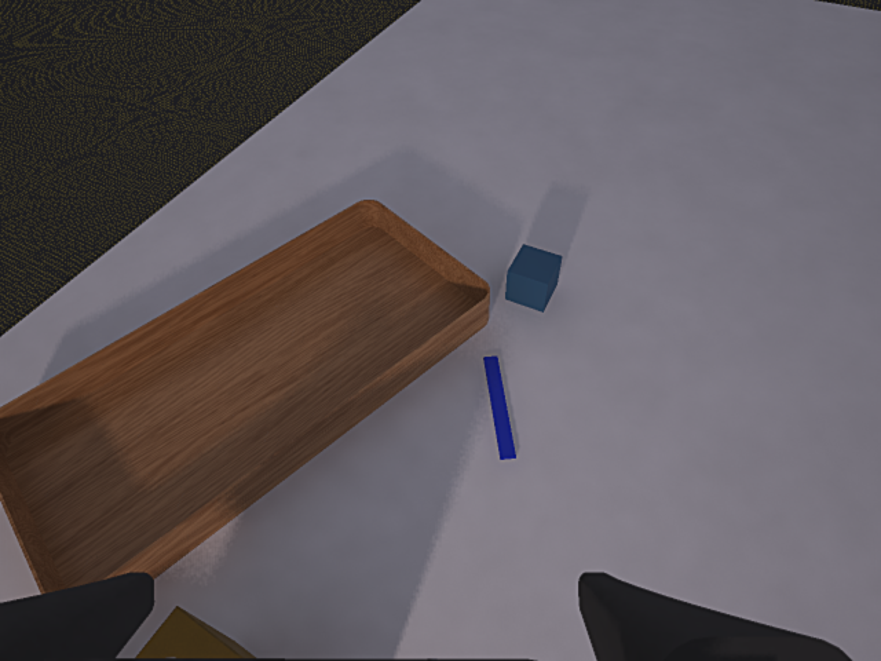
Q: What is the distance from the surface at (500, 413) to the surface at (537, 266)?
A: 12.5 cm
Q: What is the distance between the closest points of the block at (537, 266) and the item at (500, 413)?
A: 5.8 cm
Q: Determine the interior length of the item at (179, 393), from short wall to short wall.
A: 34.1 cm
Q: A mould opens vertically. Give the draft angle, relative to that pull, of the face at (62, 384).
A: 0 deg
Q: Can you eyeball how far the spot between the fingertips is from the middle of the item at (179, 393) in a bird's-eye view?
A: 24.8 cm
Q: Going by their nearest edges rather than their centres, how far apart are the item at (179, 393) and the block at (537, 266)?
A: 2.0 cm
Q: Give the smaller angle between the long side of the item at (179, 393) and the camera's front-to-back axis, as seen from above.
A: 50 deg
